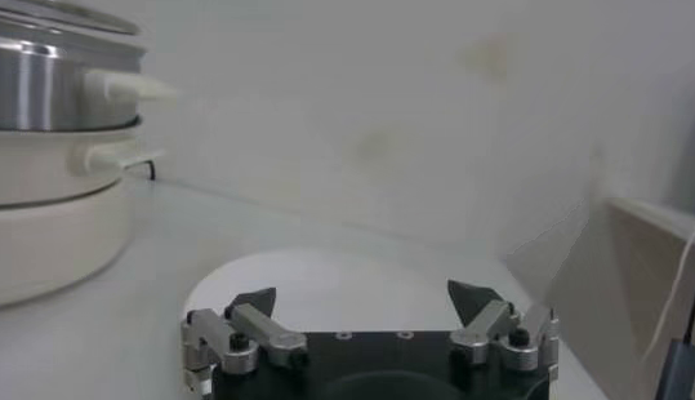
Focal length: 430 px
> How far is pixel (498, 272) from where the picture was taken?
The camera is 66.2 centimetres from pixel (498, 272).
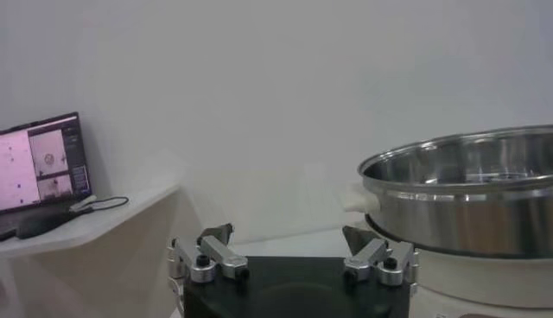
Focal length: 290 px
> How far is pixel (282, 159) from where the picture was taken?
The camera is 76.1 centimetres from pixel (282, 159).
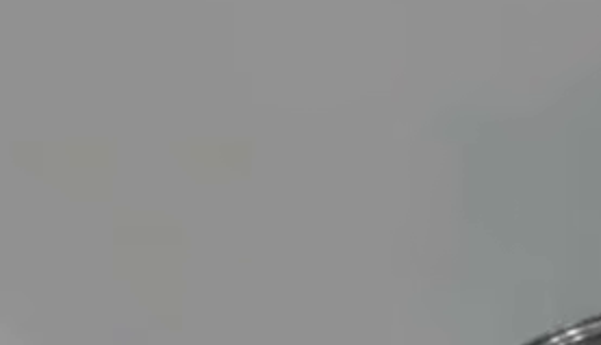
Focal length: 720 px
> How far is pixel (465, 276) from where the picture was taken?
The camera is 72.3 centimetres from pixel (465, 276).
